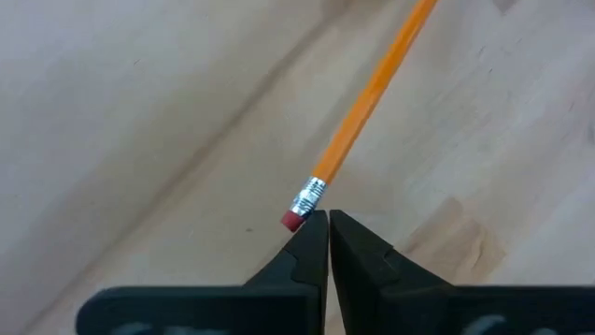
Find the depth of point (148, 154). About 5.5 inches from the camera.
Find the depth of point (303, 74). About 5.6 inches from the camera.
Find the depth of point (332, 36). About 5.7 inches from the camera.
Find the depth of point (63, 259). About 5.5 inches from the camera.
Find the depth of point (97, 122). About 5.5 inches from the camera.
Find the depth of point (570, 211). About 6.0 inches from the camera.
